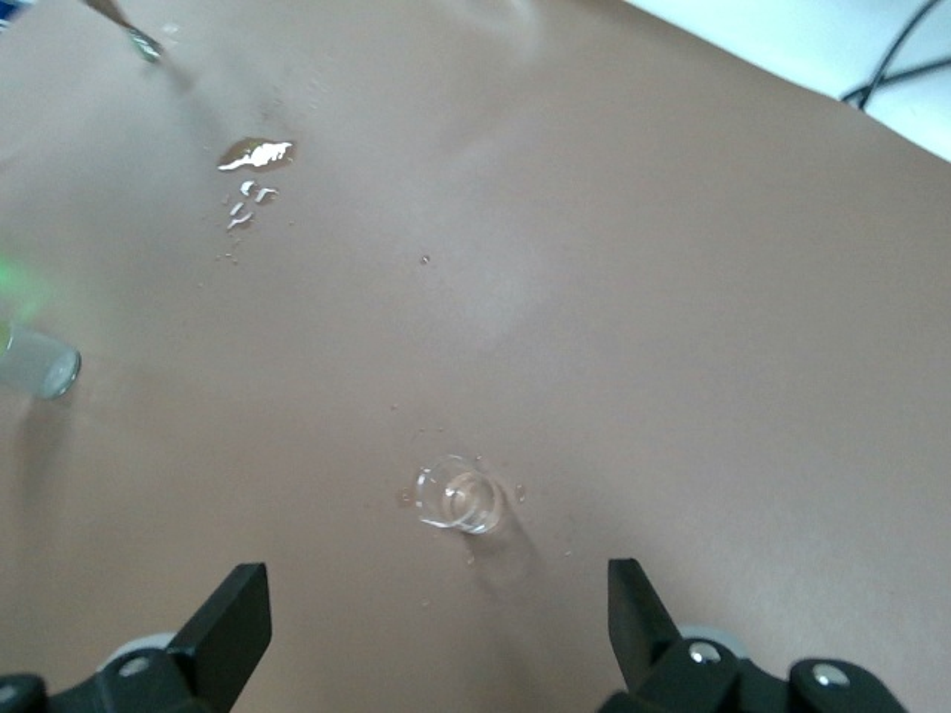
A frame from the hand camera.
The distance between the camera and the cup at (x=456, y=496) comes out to 46.2 cm.
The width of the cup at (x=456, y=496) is 5.4 cm.
